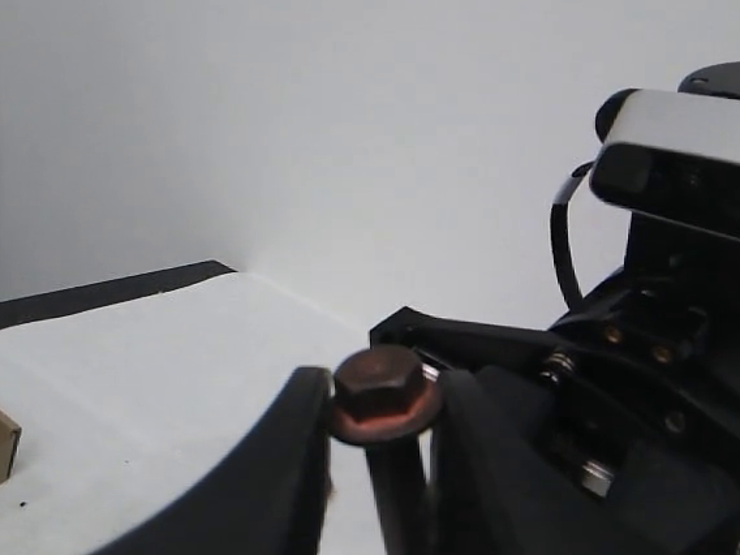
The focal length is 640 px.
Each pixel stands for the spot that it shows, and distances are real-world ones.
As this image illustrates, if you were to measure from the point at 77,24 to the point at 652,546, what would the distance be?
1.022 metres

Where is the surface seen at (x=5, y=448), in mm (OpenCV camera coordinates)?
(-242, 113, 440)

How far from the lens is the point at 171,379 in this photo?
2.033 feet

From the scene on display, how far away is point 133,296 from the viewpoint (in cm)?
76.3

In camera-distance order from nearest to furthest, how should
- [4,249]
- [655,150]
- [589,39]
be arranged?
[655,150]
[589,39]
[4,249]

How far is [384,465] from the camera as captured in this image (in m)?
0.106

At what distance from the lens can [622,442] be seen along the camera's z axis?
0.540 feet

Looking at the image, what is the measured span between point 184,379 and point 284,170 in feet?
1.059

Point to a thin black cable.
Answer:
(563,239)

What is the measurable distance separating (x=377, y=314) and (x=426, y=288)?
8.1 centimetres

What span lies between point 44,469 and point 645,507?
448 millimetres

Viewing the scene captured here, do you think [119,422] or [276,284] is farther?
[276,284]

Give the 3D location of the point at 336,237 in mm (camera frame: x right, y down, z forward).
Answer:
(-43, -51, 826)

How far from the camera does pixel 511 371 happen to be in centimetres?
17.6

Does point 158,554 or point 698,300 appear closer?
point 158,554

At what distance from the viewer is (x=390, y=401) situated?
0.099 m

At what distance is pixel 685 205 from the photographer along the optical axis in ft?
0.542

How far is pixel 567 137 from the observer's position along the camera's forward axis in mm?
659
